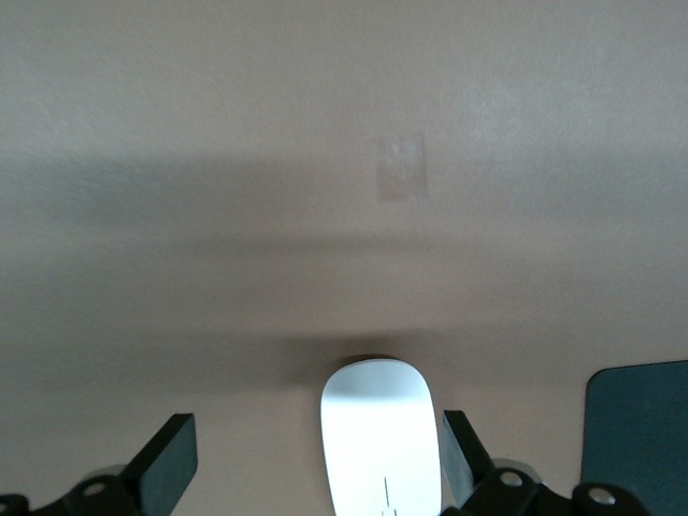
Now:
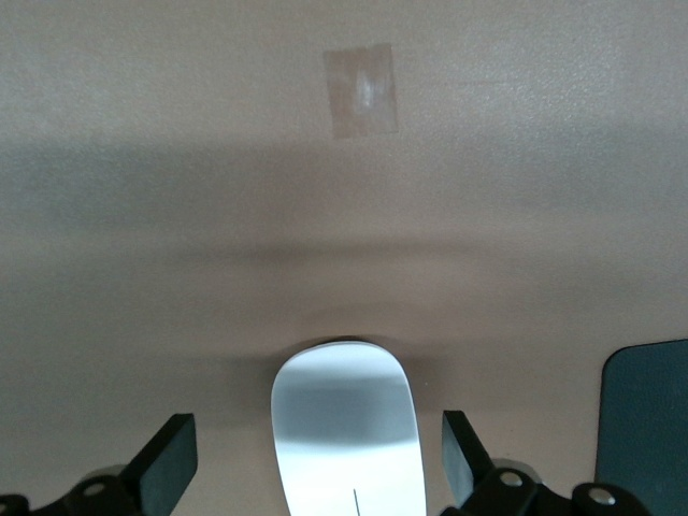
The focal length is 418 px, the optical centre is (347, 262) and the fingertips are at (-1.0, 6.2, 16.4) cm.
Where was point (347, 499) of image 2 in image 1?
[379, 487]
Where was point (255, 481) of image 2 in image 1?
[294, 454]
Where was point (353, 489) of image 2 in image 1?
[384, 477]
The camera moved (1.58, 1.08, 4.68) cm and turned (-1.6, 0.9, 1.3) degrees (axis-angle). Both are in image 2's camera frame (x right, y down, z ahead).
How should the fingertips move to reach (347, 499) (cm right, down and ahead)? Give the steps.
In image 1: (379, 487)
Lens distortion: small
Corrected for the turn = (379, 487) rotated by (1.6, -0.9, -1.3) degrees = (377, 471)
Disparity in x = 377 − 347 = 30 px
Pixels from centre = 377 − 347 = 30 px
Depth = (focal length × move right − pixels from centre × move ahead) / disparity = (418 × 1.58 − 30 × 4.68) / 30 = (660.44 − 140.4) / 30 = 520.04 / 30 = 17.3 cm
Right of the camera = (x − centre x) × depth / focal length = (347 − 347) × 17.3 / 418 = 0.0 cm
Down from the camera = (y − centre y) × depth / focal length = (499 − 262) × 17.3 / 418 = 9.8 cm
Offset = (right, down, depth) − fingertips = (0.0, 9.8, 17.3) − (-1.0, 6.2, 16.4) = (1.0, 3.6, 0.9) cm
Is that point where the fingertips would close? no
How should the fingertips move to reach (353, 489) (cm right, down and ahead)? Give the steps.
In image 1: (384, 477)
Lens distortion: small
Corrected for the turn = (384, 477) rotated by (1.6, -0.9, -1.3) degrees = (382, 461)
Disparity in x = 382 − 353 = 29 px
Pixels from centre = 382 − 347 = 35 px
Depth = (focal length × move right − pixels from centre × move ahead) / disparity = (418 × 1.58 − 35 × 4.68) / 29 = (660.44 − 163.8) / 29 = 496.64 / 29 = 17.1 cm
Right of the camera = (x − centre x) × depth / focal length = (353 − 347) × 17.1 / 418 = 0.2 cm
Down from the camera = (y − centre y) × depth / focal length = (489 − 262) × 17.1 / 418 = 9.3 cm
Offset = (right, down, depth) − fingertips = (0.2, 9.3, 17.1) − (-1.0, 6.2, 16.4) = (1.2, 3.1, 0.7) cm
Is that point where the fingertips would close? no
